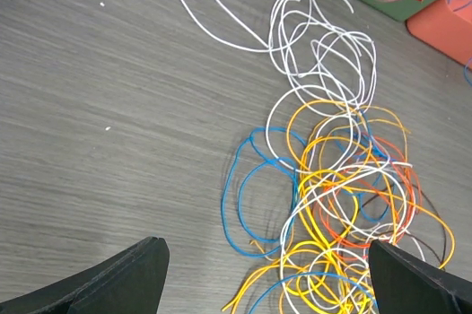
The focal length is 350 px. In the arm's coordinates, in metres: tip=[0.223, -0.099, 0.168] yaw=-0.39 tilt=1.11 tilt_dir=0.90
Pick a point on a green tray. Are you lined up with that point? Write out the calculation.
Green tray: pixel (401, 10)
Spot straight below the gripper: (172, 255)
Offset right in the image ≈ 0.260 m
Offset up in the image ≈ 0.304 m
Image right, in the arm's axes = (cos(yaw), sin(yaw)) = (cos(-0.39), sin(-0.39)) = (0.925, -0.380)
Image up, in the arm's axes = (-sin(yaw), cos(yaw)) = (0.380, 0.925)
Move = offset right * image right + offset up * image up = 0.260 * (0.925, -0.380) + 0.304 * (0.380, 0.925) = (0.356, 0.182) m
New position = tip + move = (0.223, -0.099) + (0.356, 0.182) = (0.579, 0.083) m
Length of the move = sqrt(0.356^2 + 0.182^2) = 0.400 m
Lined up (within 0.02 m)? 0.400 >= 0.02, so no
